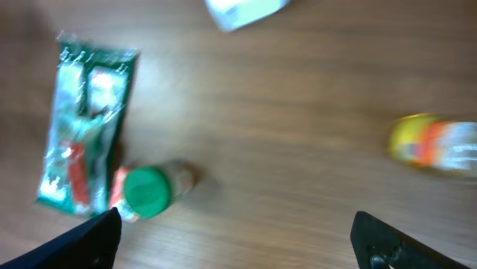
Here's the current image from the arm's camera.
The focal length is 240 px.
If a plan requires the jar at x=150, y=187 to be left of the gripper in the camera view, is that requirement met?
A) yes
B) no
A
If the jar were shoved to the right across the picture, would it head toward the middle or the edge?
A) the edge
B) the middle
B
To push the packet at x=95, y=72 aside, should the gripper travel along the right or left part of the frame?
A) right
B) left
B
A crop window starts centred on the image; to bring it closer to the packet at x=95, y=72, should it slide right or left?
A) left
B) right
A
